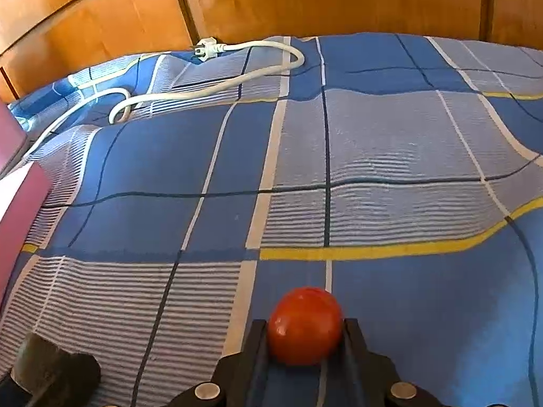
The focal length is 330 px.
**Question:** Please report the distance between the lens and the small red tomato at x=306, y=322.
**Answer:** 0.11m

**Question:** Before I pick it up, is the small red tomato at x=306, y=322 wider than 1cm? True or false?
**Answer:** true

